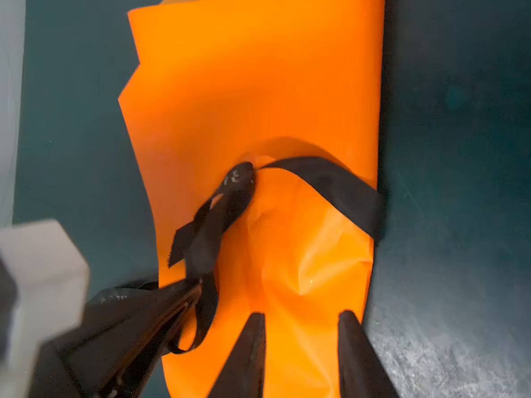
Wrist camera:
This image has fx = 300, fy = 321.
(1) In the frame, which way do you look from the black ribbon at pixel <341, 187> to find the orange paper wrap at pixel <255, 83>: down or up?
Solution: Up.
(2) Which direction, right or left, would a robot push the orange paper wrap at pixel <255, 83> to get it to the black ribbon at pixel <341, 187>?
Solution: Right.
